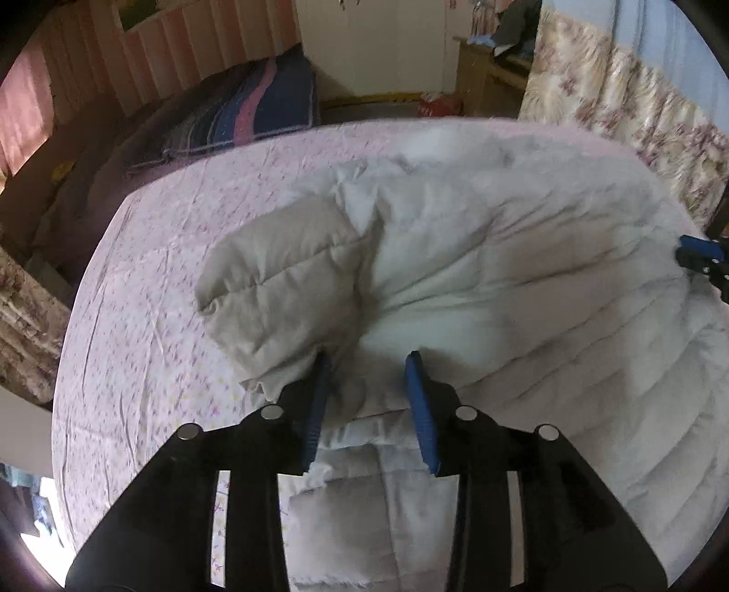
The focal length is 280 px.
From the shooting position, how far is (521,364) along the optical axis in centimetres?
12.3

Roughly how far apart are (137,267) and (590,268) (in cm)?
37.6

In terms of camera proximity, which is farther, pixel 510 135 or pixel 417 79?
pixel 417 79

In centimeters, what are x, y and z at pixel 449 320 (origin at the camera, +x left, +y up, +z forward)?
(-3.8, -1.3, 12.1)

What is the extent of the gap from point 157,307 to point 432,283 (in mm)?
214

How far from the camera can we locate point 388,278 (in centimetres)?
12.1

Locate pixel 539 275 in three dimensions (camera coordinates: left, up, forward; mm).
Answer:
(-91, 9, 126)

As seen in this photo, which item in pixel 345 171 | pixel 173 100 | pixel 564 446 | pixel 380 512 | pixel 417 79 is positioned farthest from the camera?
pixel 417 79

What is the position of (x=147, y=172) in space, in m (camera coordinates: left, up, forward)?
(0.937, 0.518, 0.865)

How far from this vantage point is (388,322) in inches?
4.88

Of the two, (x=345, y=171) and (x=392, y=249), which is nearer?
(x=392, y=249)

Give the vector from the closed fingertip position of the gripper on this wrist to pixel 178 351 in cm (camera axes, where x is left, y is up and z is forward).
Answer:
(13.4, -0.8, 3.7)

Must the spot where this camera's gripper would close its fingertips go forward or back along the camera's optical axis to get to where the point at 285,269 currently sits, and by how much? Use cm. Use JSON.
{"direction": "back", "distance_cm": 2.8}

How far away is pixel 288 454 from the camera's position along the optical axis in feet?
0.214

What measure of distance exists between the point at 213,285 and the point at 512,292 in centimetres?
13.3

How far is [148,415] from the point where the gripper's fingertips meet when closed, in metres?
0.162

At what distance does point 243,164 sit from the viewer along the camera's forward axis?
290 millimetres

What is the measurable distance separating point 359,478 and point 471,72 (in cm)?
199.4

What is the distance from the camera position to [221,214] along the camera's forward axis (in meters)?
0.242

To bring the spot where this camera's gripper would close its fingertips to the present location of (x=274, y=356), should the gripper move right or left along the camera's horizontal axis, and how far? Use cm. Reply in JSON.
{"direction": "left", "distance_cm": 3.3}

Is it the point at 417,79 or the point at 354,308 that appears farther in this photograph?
the point at 417,79

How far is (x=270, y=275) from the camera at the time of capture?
101 millimetres

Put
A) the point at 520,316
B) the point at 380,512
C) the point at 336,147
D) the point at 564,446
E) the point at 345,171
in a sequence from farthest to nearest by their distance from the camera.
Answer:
the point at 336,147
the point at 345,171
the point at 520,316
the point at 380,512
the point at 564,446

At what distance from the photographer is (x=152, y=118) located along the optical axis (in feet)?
4.090

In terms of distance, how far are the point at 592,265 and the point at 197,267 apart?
29.0cm

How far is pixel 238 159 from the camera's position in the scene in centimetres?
30.0

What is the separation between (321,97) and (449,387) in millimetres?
2502
